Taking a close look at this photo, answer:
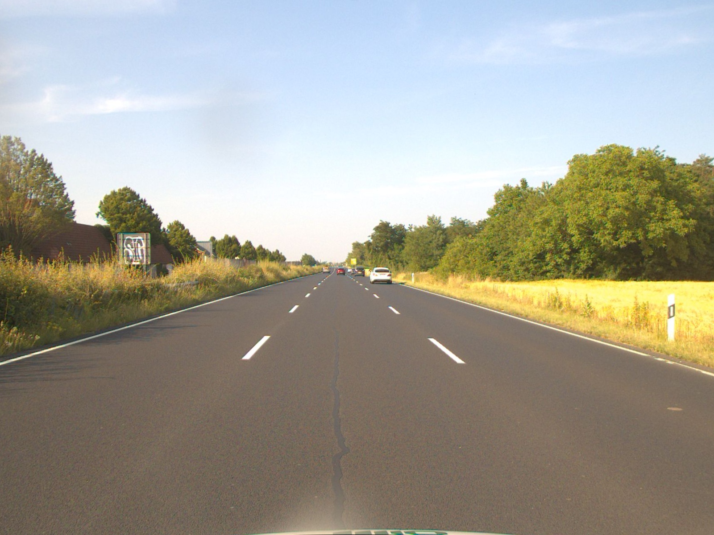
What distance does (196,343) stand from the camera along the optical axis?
13723 mm

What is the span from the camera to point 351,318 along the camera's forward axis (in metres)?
20.7

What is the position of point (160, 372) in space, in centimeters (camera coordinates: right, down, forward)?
(-279, 142, 1022)

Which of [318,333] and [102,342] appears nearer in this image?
[102,342]

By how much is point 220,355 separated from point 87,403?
4.24 meters

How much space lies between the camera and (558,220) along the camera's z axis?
191 ft

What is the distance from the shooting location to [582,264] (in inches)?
2337

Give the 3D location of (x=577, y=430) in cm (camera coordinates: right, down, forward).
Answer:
(210, 148, 692)

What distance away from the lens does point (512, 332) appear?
16678 millimetres

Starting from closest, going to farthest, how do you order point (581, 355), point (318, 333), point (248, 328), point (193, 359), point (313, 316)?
point (193, 359) → point (581, 355) → point (318, 333) → point (248, 328) → point (313, 316)

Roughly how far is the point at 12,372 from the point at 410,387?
5.51 metres

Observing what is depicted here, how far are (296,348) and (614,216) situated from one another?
4556 centimetres

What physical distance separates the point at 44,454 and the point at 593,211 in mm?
53191

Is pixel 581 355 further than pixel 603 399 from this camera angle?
Yes

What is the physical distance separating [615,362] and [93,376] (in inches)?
319

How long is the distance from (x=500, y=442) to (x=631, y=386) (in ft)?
13.0

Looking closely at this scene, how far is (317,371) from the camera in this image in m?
10.3

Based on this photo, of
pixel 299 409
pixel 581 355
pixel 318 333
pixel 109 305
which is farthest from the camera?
pixel 109 305

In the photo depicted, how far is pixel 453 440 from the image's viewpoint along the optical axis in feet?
21.2

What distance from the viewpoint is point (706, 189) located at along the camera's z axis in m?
65.4

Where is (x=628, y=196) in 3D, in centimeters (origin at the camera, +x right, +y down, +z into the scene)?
(1982, -491, 5269)

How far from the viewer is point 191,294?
29.9m

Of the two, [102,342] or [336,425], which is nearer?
[336,425]
